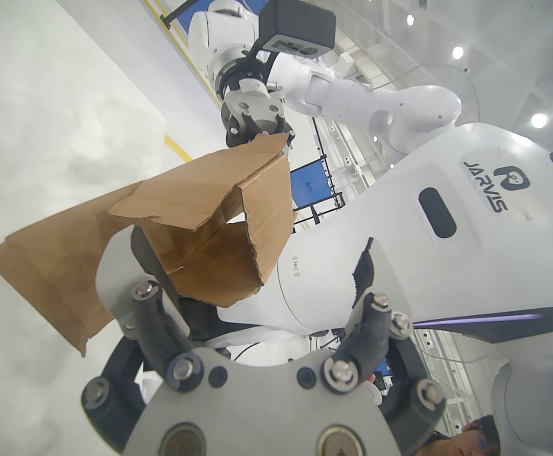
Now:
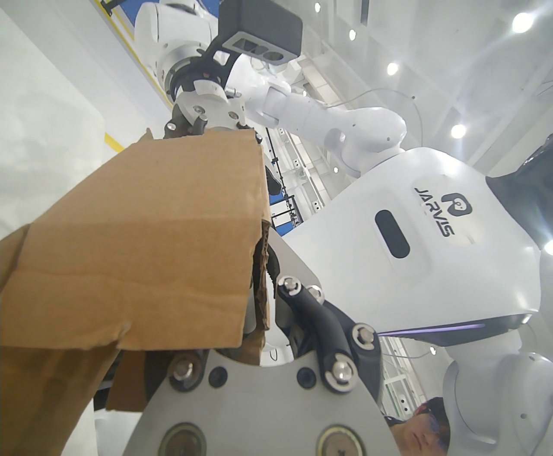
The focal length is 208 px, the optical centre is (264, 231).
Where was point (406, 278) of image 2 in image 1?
[451, 259]
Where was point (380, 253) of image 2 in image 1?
[423, 234]
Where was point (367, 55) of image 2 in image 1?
[428, 40]
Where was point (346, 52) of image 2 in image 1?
[404, 39]
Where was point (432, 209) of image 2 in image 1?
[482, 183]
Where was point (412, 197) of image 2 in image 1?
[461, 172]
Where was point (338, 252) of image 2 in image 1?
[376, 234]
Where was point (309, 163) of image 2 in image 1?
[362, 160]
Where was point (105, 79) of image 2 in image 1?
[167, 89]
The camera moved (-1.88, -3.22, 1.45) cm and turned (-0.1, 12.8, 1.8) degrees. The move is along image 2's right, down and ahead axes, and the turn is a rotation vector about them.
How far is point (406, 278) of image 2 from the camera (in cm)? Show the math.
Same point in image 1: (451, 259)
Lens distortion: too large to triangulate
Depth by eye ≈ 24.8 cm
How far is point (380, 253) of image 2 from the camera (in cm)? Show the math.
Same point in image 1: (423, 234)
Lens distortion: too large to triangulate
Depth by eye ≈ 27.5 cm
